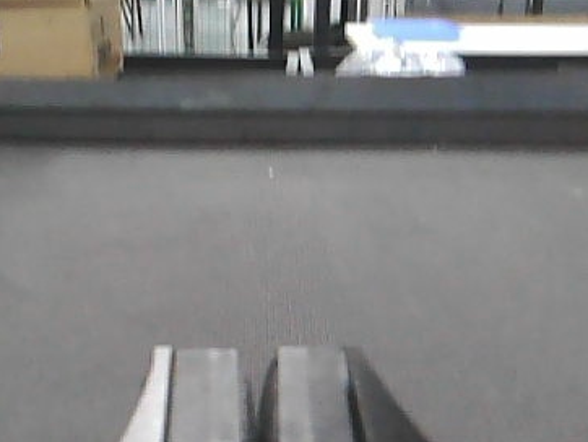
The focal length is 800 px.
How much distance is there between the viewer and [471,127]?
0.907 m

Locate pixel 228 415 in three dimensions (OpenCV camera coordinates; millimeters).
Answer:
(-8, 24, 99)

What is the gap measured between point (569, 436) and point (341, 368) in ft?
1.095

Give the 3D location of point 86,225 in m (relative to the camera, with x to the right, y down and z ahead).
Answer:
(-0.173, 0.003, 0.666)

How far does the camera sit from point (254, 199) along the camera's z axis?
0.739m

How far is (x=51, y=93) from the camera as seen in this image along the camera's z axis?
89.0 centimetres

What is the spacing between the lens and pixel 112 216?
0.688 metres

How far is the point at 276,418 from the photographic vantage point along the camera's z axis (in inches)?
3.92

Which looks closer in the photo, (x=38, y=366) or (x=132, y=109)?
(x=38, y=366)

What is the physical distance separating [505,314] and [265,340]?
0.159 metres

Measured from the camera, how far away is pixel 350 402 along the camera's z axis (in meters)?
0.104

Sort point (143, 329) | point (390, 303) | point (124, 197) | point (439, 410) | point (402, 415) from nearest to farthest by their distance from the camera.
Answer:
point (402, 415) < point (439, 410) < point (143, 329) < point (390, 303) < point (124, 197)

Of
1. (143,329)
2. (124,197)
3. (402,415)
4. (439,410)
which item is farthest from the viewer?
(124,197)

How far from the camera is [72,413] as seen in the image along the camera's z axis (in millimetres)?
414

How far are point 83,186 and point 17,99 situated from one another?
0.196 m

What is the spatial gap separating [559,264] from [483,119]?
0.330 metres

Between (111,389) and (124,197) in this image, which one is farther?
(124,197)

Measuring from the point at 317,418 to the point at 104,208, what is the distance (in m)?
0.629

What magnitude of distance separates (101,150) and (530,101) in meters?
0.476

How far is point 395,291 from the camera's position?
0.557 meters

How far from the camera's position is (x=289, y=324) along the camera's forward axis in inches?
20.09

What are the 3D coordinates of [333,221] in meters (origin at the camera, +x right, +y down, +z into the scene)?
(0.034, 0.001, 0.684)
